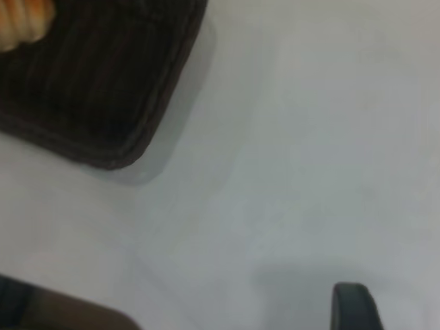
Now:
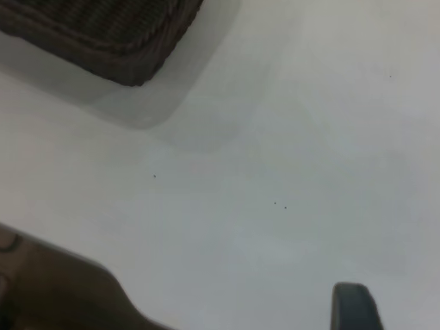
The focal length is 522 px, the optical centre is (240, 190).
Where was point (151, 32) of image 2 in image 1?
[137, 134]
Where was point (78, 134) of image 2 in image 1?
[85, 196]
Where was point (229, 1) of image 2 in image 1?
[205, 37]
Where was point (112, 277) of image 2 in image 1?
[132, 322]
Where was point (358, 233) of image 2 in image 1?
[335, 265]
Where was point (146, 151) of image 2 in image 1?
[146, 206]
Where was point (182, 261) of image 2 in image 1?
[188, 304]
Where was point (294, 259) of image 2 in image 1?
[281, 294]
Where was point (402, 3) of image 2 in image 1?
[374, 19]
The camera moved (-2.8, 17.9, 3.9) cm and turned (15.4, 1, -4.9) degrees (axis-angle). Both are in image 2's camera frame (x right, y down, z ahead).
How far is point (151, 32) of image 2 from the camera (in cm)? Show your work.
Same point in image 1: (137, 134)
Lens distortion: small
Without the rotation = (137, 134) rotated by (-15.4, -1, 4.9) degrees = (126, 266)
Disparity in y = 266 - 32 = 234 px
Pixels from centre = 266 - 190 = 76 px
Depth = (focal length * move down - pixels from centre * move ahead) / disparity = (522 * 17.9 - 76 * 3.9) / 234 = (9343.8 - 296.4) / 234 = 9047.4 / 234 = 38.7 cm
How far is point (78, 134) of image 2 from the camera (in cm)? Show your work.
Same point in image 1: (85, 196)
Lens distortion: small
Without the rotation = (85, 196) rotated by (-15.4, -1, 4.9) degrees = (63, 326)
Disparity in y = 326 - 134 = 192 px
Pixels from centre = 326 - 190 = 136 px
Depth = (focal length * move down - pixels from centre * move ahead) / disparity = (522 * 17.9 - 136 * 3.9) / 192 = (9343.8 - 530.4) / 192 = 8813.4 / 192 = 45.9 cm
